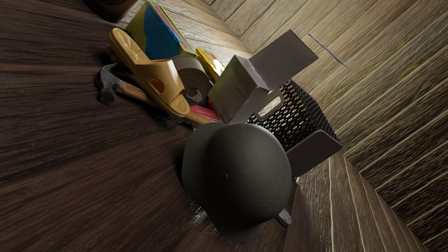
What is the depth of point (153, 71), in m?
0.717
